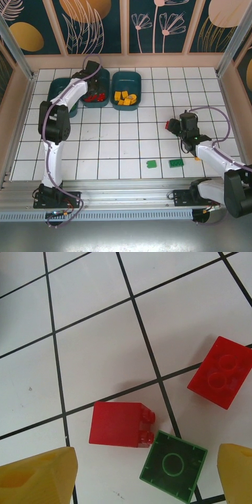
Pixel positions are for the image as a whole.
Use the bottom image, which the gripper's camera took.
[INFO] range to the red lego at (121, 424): 0.150 metres
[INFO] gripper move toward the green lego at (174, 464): 0.018 metres to the right, 0.029 metres down, 0.021 metres forward
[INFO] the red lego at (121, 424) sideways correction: 0.017 metres to the left
